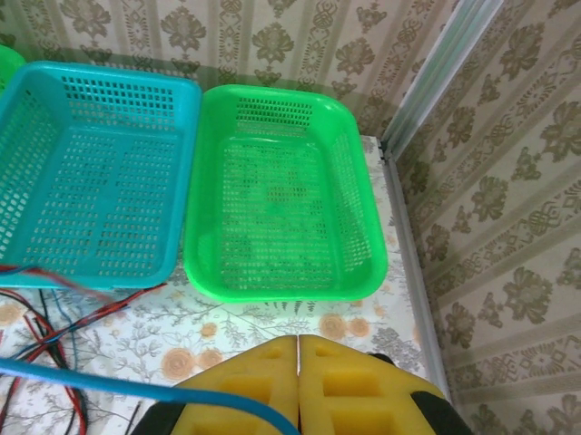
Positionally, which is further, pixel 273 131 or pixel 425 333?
pixel 273 131

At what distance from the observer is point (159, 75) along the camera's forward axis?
1.837 feet

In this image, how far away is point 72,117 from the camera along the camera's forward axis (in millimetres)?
591

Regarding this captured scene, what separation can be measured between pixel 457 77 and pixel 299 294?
0.448 m

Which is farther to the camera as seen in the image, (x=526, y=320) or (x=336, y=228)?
(x=336, y=228)

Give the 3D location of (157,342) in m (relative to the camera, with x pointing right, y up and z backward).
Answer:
(-0.176, -0.163, -0.458)

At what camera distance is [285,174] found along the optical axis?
2.094ft

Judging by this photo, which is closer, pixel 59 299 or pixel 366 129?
pixel 59 299

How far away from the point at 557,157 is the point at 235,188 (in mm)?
447

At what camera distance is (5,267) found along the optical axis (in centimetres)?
41.6

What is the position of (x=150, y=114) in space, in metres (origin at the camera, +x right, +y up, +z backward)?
(-0.243, 0.175, -0.600)

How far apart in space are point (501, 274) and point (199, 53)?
1.860 feet

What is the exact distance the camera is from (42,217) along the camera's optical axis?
509 mm

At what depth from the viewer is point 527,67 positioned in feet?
1.452

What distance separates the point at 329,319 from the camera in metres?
0.520

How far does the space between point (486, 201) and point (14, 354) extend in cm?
64.0

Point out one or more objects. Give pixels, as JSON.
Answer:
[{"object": "blue cable", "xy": [136, 388]}]

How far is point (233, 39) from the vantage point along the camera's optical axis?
569mm
